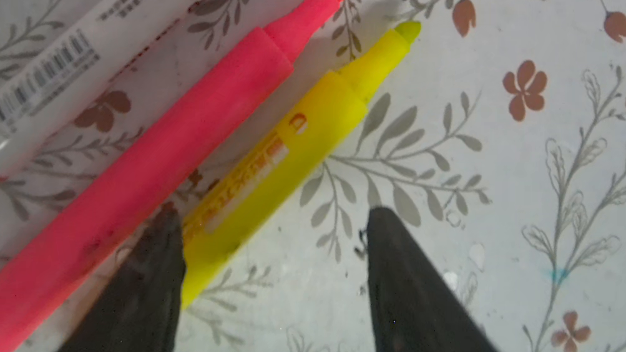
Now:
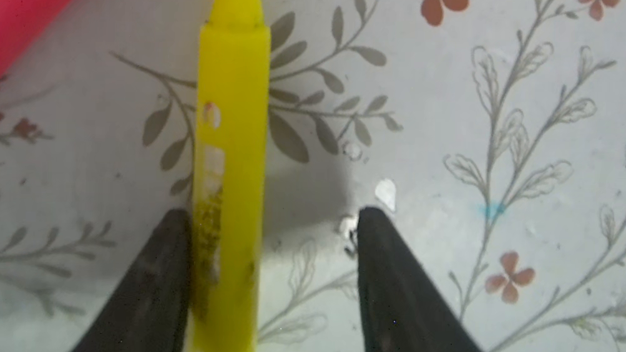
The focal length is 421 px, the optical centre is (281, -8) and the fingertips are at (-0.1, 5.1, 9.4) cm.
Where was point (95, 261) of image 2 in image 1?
[255, 298]
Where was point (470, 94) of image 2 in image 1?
[543, 177]
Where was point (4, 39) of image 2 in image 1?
[229, 121]
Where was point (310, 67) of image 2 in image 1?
[426, 149]
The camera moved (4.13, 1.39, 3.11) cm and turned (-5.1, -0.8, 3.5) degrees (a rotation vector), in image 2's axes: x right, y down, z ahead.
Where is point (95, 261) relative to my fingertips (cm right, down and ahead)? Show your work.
Same point in image 1: (255, 298)
Lens distortion: small
Corrected for the turn = (255, 298) rotated by (5.1, 0.8, -3.5) degrees = (279, 245)
Parallax in x = 279 - 95 = 184 px
Pixels from centre = 279 - 281 = -2 px
Depth = (focal length · move right - pixels from centre · move ahead) / parallax = (421 · 4.13 - (-2) · 3.11) / 184 = (1738.73 - (-6.22)) / 184 = 1744.95 / 184 = 9.5 cm
Right of the camera ≈ -4.2 cm
Down from the camera ≈ 5.7 cm
From the fingertips = (right, down, depth) - fingertips = (-4.2, 5.7, 9.5) - (-0.1, 5.1, 9.4) = (-4.1, 0.6, 0.1) cm
Between the fingers? maybe
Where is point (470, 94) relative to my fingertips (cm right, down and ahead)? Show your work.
Same point in image 1: (543, 177)
Lens distortion: small
Corrected for the turn = (543, 177) rotated by (5.1, 0.8, -3.5) degrees = (552, 119)
Parallax in x = 552 - 470 = 82 px
Pixels from centre = 552 - 281 = 271 px
Depth = (focal length · move right - pixels from centre · move ahead) / parallax = (421 · 4.13 - 271 · 3.11) / 82 = (1738.73 - 842.81) / 82 = 895.92 / 82 = 10.9 cm
Right of the camera = (x - centre x) · depth / focal length = (470 - 281) · 10.9 / 421 = 4.9 cm
Down from the camera = (y - centre y) · depth / focal length = (94 - (-8)) · 10.9 / 421 = 2.6 cm
From the fingertips = (right, down, depth) - fingertips = (4.9, 2.6, 10.9) - (-0.1, 5.1, 9.4) = (5.0, -2.5, 1.5) cm
Between the fingers? no
